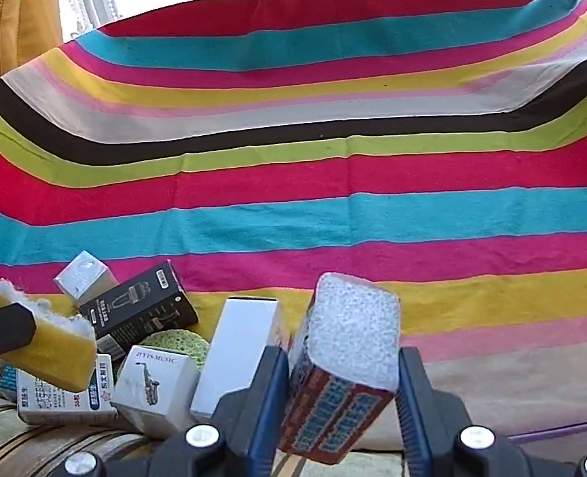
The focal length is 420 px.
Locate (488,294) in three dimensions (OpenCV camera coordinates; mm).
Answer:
(142, 41, 279)

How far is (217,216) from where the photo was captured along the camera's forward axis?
0.399 meters

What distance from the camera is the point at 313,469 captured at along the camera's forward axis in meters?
0.193

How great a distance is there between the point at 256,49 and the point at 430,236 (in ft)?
1.491

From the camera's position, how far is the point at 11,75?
0.458m

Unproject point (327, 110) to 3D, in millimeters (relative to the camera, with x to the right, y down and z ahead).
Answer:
(42, -166, 525)

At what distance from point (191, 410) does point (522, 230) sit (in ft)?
0.955

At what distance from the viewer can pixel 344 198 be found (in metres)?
0.385

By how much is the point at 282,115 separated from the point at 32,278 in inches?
14.39

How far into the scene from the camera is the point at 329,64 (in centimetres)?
60.5

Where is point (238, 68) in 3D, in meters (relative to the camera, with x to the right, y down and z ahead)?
(-0.093, -0.274, 0.636)

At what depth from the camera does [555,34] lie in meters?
0.464

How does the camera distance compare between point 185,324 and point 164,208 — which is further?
point 164,208

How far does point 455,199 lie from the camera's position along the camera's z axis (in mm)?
361

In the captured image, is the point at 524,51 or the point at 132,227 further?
the point at 524,51

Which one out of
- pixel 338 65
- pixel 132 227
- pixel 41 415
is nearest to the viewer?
pixel 41 415

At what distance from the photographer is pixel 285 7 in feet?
1.950

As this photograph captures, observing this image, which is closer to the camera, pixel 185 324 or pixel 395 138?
pixel 185 324

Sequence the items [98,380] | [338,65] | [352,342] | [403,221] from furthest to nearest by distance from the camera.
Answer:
[338,65], [403,221], [98,380], [352,342]

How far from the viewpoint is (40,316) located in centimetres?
15.9

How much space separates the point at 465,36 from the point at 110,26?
0.608m

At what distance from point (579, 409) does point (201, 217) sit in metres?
0.358

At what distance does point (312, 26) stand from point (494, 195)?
1.358ft
